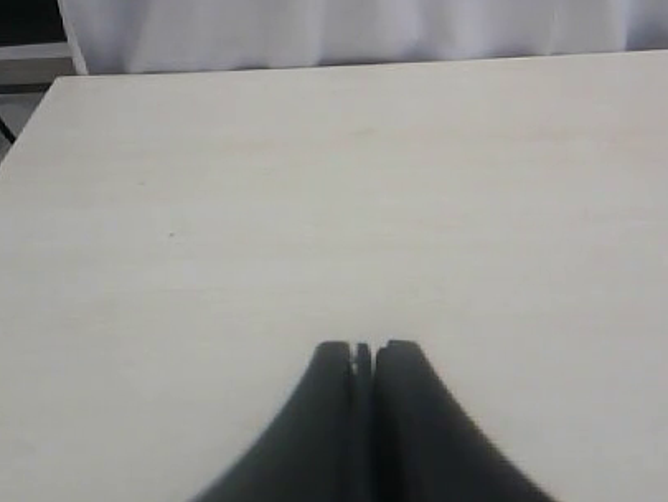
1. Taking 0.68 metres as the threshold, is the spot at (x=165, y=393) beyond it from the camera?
no
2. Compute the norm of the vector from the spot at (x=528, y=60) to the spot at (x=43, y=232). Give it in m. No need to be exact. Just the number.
0.40
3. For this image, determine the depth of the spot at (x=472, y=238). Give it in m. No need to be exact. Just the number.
0.46
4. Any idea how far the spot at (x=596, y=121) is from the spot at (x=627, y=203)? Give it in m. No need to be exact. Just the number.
0.11
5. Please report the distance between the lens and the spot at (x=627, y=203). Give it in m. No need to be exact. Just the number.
0.48
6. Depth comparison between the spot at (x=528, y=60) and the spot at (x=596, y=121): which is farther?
spot at (x=528, y=60)
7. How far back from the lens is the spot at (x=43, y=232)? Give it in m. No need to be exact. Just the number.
0.49
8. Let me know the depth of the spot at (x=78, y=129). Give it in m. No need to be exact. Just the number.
0.59
